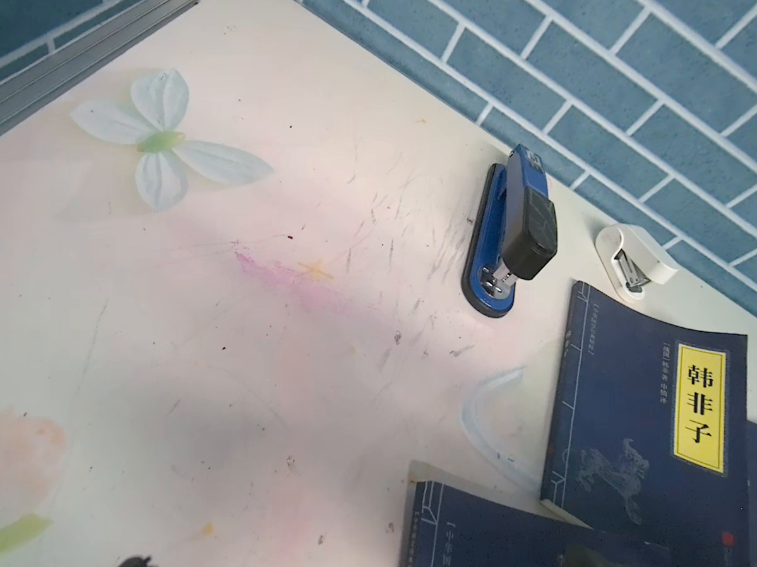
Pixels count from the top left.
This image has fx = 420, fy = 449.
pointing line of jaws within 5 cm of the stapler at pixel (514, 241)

no

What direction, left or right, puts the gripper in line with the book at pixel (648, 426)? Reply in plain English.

Compared with the jaws, the book at pixel (648, 426) is off to the right.

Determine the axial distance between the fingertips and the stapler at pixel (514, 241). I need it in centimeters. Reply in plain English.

The approach depth from the fingertips to the stapler at pixel (514, 241) is about 20 cm.

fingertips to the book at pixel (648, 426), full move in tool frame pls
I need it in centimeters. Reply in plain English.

Using the gripper's own axes, the move from the fingertips to the book at pixel (648, 426) is 20 cm right, 10 cm down and 17 cm forward.

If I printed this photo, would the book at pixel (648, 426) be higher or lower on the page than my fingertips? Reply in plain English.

The book at pixel (648, 426) is higher in the photo.

